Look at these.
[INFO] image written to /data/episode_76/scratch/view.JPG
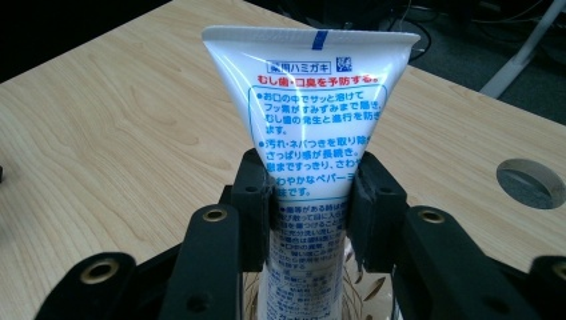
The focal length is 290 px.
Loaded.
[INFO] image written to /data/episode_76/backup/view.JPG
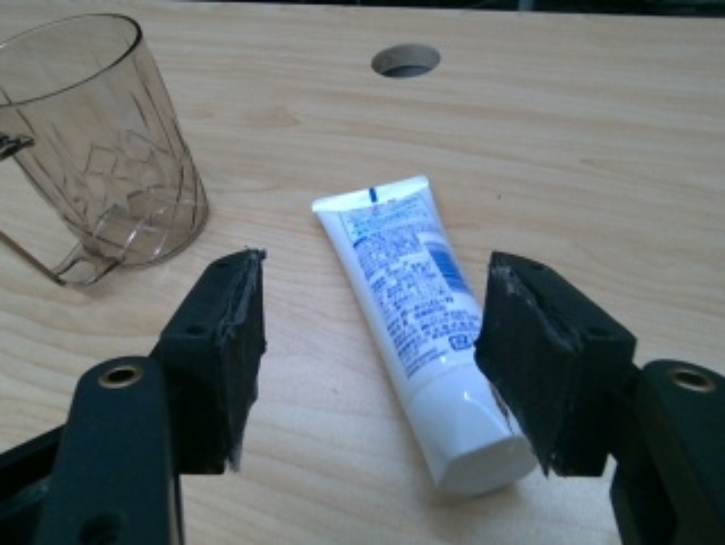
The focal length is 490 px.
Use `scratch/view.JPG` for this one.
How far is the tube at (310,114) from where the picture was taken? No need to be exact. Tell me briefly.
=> 8 cm, roughly.
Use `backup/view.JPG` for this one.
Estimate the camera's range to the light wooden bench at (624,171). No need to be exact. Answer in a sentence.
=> It's about 26 cm away.
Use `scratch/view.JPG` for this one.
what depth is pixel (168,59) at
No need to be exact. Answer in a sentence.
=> It's about 39 cm away.
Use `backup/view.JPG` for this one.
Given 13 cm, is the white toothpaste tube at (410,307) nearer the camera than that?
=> no
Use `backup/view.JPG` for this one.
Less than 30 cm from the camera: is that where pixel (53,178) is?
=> yes
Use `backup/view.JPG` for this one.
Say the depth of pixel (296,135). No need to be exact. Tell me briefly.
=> Approximately 32 cm.
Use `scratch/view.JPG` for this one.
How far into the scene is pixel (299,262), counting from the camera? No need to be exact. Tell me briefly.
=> Looks like 9 cm.
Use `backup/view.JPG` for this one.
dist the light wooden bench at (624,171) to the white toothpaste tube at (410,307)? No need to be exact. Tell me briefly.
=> About 16 cm.
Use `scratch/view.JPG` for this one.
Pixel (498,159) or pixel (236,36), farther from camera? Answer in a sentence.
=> Pixel (498,159) lies farther out.
